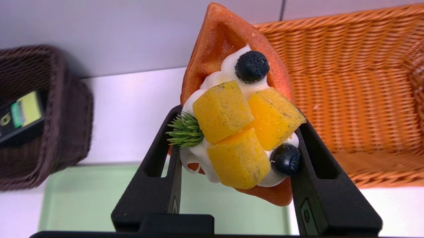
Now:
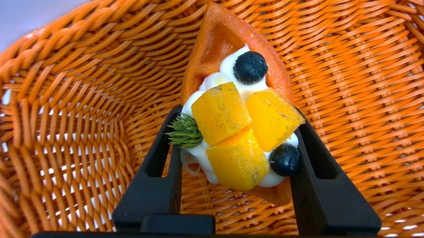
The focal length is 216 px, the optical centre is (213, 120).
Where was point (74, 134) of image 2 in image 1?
hidden
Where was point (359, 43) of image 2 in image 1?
[382, 77]
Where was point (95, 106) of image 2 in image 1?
hidden
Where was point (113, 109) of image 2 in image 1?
hidden
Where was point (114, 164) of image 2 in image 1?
hidden
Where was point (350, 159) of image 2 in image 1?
[364, 129]
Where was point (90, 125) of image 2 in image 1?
hidden
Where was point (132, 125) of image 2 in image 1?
hidden
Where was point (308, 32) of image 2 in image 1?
[358, 64]
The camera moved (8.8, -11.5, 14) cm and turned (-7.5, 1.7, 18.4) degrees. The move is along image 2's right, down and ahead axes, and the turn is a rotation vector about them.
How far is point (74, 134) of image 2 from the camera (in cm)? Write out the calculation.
Same point in image 1: hidden, so can't triangulate
Depth by eye: about 15.1 cm
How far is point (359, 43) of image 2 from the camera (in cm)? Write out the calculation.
Same point in image 1: (382, 77)
Lens distortion: small
Without the rotation = (382, 77) rotated by (7.5, -1.7, -18.4) degrees = (353, -4)
Parallax in y = -4 - 43 = -47 px
Pixels from centre = -4 - 120 = -124 px
Depth = (focal length * move down - pixels from centre * move ahead) / parallax = (216 * (-11.5) - (-124) * 14) / (-47) = (-2484 - (-1736)) / (-47) = -748 / (-47) = 15.9 cm
